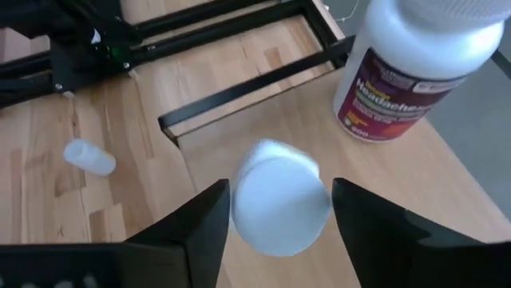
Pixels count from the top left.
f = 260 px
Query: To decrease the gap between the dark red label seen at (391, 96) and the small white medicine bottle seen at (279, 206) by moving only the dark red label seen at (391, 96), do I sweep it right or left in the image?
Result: left
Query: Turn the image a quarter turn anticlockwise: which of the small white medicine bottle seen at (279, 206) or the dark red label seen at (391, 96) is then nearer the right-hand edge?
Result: the small white medicine bottle
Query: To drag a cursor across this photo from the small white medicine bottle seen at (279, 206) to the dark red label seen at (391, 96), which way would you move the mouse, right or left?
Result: right
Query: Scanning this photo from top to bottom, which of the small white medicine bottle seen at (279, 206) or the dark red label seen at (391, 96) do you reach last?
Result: the small white medicine bottle
